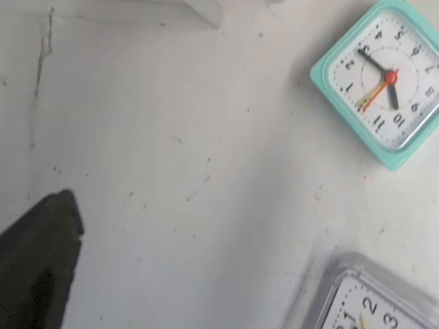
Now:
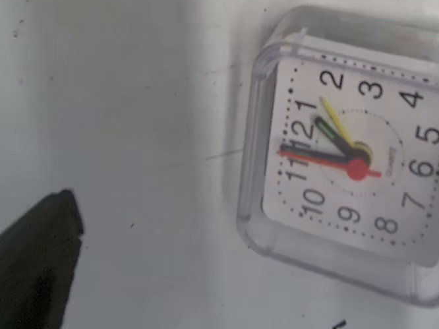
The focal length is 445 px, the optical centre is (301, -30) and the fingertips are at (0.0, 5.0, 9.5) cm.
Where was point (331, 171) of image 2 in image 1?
out of view
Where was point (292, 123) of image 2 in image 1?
[337, 327]
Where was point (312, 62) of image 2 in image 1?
[364, 287]
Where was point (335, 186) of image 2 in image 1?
out of view
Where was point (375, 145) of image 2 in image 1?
out of view
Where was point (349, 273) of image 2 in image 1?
out of view
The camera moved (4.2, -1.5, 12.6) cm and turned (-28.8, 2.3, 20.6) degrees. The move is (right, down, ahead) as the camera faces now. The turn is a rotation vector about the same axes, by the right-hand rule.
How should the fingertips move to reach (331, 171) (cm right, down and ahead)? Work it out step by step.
In image 1: out of view, so can't triangulate
Depth ≈ 12.7 cm
Right of the camera ≈ 0.9 cm
Down from the camera ≈ 5.4 cm
Offset = (right, down, depth) − fingertips = (0.9, 5.4, 12.7) − (0.0, 5.0, 9.5) = (0.9, 0.4, 3.2) cm
Between the fingers? no
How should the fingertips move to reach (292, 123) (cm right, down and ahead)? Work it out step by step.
In image 1: (337, 327)
Lens distortion: small, but non-square pixels can throw off triangulation
Depth ≈ 12.5 cm
Right of the camera ≈ -0.3 cm
Down from the camera ≈ 4.0 cm
Offset = (right, down, depth) − fingertips = (-0.3, 4.0, 12.5) − (0.0, 5.0, 9.5) = (-0.3, -1.0, 3.0) cm
Between the fingers? no
